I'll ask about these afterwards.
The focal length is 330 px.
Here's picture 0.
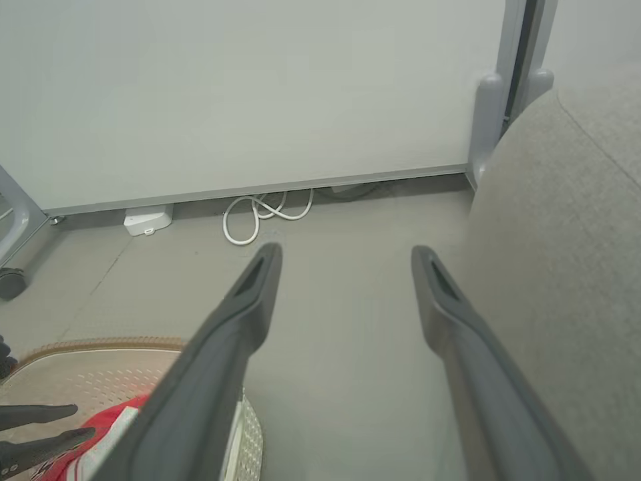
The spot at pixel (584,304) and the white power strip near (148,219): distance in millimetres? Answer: 789
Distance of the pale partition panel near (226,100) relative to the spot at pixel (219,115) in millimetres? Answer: 30
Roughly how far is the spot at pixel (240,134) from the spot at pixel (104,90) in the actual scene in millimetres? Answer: 223
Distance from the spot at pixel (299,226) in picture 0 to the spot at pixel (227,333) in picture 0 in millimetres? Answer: 609
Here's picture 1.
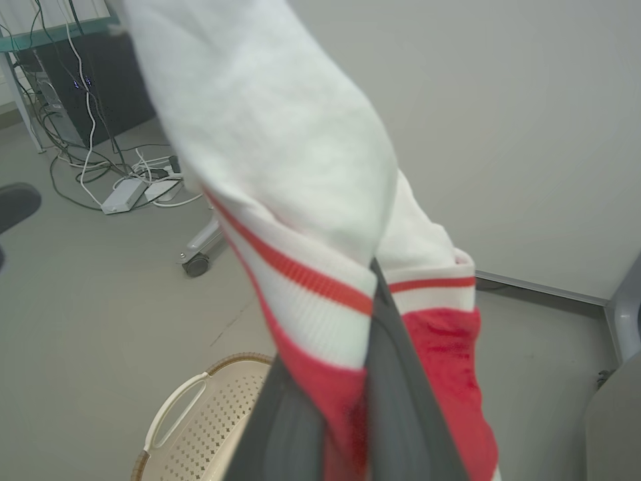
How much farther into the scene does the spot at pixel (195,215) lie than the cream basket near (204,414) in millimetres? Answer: 613
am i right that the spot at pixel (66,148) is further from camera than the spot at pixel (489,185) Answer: yep
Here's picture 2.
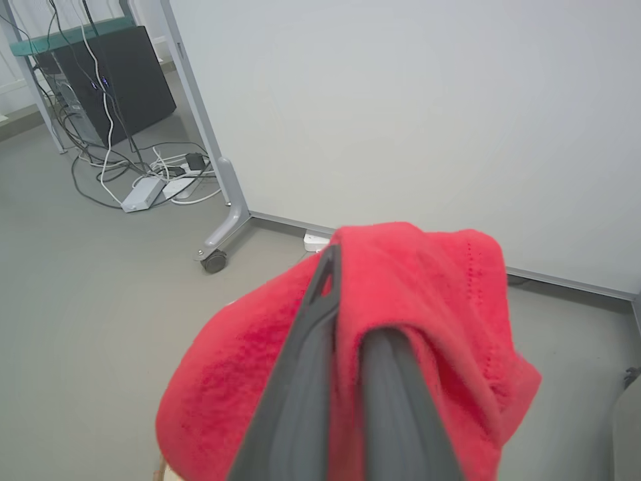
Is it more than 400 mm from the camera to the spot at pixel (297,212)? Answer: yep
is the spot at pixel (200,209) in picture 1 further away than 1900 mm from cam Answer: nope
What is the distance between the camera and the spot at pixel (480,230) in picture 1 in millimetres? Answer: 630
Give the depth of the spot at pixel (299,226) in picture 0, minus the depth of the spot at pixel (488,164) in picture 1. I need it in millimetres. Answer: 138
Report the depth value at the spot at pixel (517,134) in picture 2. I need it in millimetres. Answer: 491
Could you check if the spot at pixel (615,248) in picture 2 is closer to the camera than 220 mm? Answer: nope
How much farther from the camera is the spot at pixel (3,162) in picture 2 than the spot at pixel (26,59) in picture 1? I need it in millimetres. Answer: 414
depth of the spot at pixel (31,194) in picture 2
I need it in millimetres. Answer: 1423
